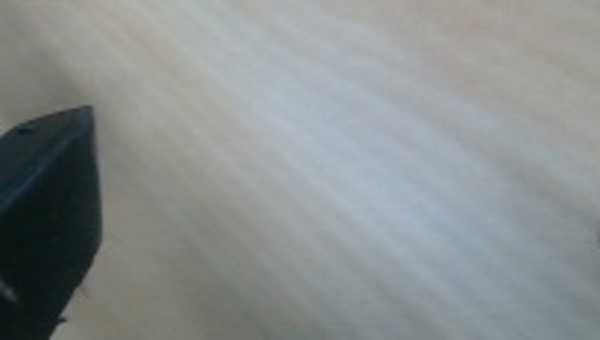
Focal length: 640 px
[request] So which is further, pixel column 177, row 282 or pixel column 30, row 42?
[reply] Pixel column 30, row 42.
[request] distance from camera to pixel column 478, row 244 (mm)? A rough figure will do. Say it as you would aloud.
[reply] One hundred forty-eight millimetres.
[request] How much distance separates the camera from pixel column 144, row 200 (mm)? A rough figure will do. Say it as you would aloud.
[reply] One hundred sixty-one millimetres.
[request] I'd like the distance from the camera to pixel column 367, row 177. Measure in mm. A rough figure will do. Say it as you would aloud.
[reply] One hundred fifty-nine millimetres.
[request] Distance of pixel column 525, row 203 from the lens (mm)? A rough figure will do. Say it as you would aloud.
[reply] One hundred fifty-two millimetres.
